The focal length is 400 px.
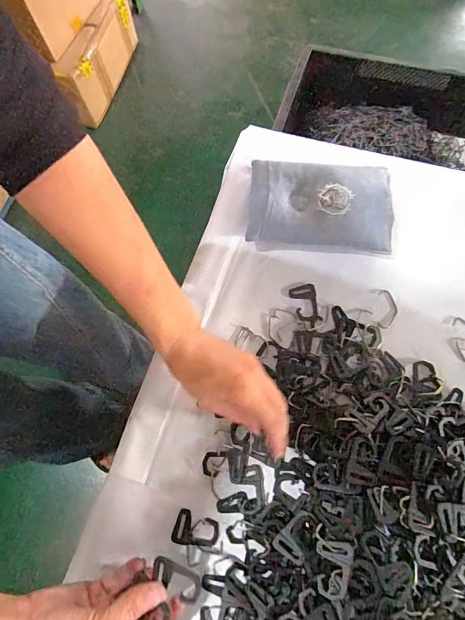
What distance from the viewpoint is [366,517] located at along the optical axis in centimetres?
34.6

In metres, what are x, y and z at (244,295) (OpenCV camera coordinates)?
(0.014, -0.017, 0.459)

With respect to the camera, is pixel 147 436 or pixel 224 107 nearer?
pixel 147 436

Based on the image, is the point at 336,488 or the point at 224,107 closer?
the point at 336,488

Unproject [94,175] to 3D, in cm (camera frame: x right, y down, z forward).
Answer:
(-10.3, -10.1, 29.6)

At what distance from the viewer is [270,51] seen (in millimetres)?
1441

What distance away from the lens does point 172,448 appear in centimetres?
41.2

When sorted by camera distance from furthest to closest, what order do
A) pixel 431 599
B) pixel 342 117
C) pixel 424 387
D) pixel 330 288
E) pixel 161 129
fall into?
pixel 161 129, pixel 342 117, pixel 330 288, pixel 424 387, pixel 431 599

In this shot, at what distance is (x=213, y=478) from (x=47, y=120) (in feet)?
1.117

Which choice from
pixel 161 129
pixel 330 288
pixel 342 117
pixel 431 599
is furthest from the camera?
pixel 161 129

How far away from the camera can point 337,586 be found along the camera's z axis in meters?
0.325

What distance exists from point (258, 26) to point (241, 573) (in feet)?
5.631

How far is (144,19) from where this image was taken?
158.1cm

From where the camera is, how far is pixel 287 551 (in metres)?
0.353

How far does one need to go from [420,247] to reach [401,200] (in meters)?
0.064

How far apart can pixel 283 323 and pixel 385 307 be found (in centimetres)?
11.6

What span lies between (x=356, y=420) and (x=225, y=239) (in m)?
0.253

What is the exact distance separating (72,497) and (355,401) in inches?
33.92

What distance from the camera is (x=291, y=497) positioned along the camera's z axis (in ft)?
1.253

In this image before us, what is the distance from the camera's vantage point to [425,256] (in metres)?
0.458

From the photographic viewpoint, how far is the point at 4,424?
1.923ft

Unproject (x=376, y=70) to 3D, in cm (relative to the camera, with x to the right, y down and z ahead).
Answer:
(24.1, -40.2, 66.4)
